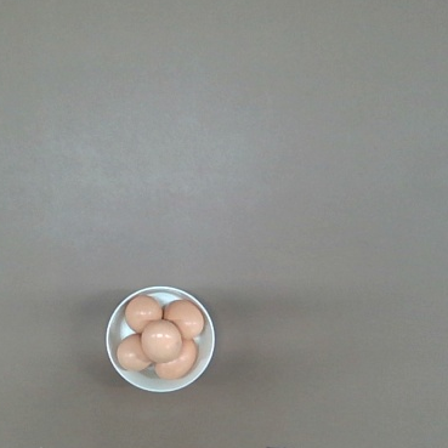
Input: Verify: width of the egg located at column 160, row 339 > 0.74 inches? Format: JSON
Output: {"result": true}
Input: Verify: width of the bowl > 3.1 inches? Format: JSON
Output: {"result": true}
Input: Please report the distance between the lens and the egg located at column 160, row 339. I need it in inches. Format: JSON
Output: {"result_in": 19.7}
Input: Camera distance of the bowl (inches)? Format: JSON
Output: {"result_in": 21.0}
